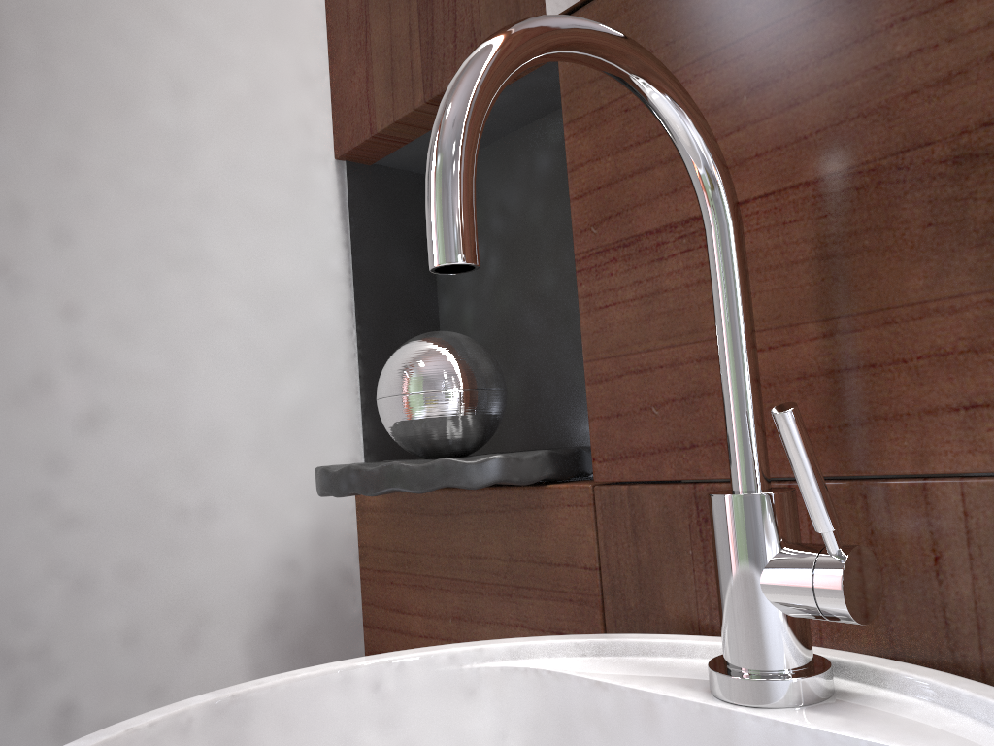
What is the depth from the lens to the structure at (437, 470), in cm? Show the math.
Edges: (315, 482), (592, 463)
Real size across the view ~ 22.3 cm
Apparent size = sqrt((592 - 315)**2 + (482 - 463)**2) = 278 px
Focal length ~ 860 px
Depth = focal length * real size / apparent size = 860 * 22.3 / 278 = 69.0 cm
